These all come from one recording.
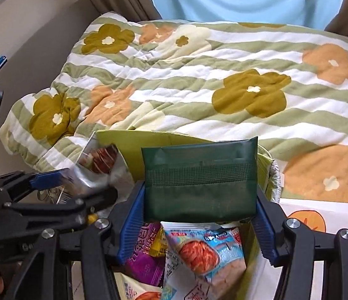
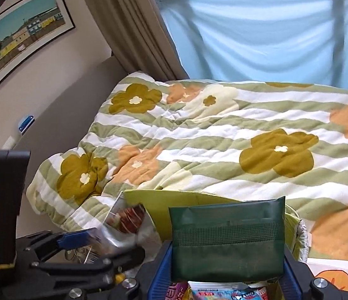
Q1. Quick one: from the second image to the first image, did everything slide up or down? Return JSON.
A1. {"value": "up"}

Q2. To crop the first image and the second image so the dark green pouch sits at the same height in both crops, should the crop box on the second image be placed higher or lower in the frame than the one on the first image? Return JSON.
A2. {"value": "lower"}

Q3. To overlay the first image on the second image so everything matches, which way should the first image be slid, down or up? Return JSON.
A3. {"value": "down"}

